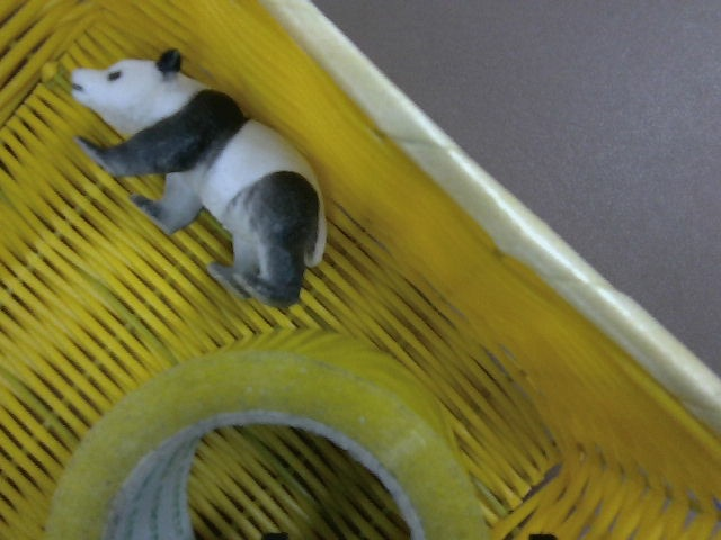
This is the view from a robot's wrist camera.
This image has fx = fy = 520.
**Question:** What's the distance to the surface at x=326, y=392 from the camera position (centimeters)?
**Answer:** 12.2 cm.

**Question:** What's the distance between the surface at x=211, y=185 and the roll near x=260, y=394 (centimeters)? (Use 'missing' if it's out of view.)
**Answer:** 6.4 cm.

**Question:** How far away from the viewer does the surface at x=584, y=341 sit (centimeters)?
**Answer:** 12.1 cm.

